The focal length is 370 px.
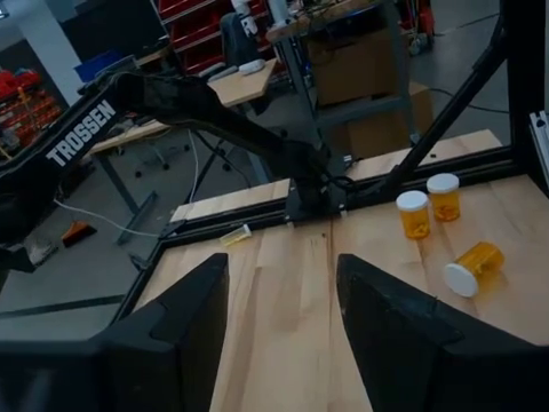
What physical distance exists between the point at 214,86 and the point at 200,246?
200.2cm

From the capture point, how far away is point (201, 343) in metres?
0.070

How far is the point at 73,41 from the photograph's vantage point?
14.559 feet

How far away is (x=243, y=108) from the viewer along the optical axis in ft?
7.787

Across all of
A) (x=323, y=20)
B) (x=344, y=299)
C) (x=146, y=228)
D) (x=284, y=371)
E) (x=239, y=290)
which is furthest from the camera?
(x=146, y=228)

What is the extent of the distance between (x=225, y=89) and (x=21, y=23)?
3.888 metres

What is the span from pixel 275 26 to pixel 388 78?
29.06 inches

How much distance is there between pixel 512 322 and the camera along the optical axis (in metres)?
0.442

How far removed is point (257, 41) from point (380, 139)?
1028mm

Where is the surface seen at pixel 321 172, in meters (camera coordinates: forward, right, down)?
(0.713, 0.089, -0.064)

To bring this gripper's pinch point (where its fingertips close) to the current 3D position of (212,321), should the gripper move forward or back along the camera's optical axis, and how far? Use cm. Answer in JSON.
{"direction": "back", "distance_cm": 3.1}

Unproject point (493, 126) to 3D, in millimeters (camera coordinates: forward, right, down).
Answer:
(2292, 1317, -478)

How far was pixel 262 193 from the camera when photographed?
881mm

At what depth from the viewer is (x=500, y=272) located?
50.2 cm

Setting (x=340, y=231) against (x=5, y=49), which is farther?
(x=5, y=49)

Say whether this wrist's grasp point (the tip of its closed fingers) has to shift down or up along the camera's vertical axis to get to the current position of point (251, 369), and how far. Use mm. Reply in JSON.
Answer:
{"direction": "down", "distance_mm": 205}

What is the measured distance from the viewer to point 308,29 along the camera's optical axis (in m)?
2.077

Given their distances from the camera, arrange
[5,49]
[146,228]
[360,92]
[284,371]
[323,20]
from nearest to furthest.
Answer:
1. [284,371]
2. [323,20]
3. [360,92]
4. [146,228]
5. [5,49]

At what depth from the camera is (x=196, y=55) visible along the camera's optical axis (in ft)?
12.244

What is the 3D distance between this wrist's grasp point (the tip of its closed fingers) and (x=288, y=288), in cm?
51.4

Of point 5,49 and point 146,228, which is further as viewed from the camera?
point 5,49

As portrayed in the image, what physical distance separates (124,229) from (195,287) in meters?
3.073

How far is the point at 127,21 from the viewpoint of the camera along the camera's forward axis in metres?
4.228

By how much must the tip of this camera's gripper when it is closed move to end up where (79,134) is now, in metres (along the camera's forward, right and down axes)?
(0.269, -0.210, -0.095)

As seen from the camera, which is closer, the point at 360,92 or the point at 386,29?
the point at 386,29

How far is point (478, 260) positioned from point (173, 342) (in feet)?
1.697

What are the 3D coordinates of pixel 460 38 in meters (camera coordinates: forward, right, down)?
(3.900, 1.907, -1.724)
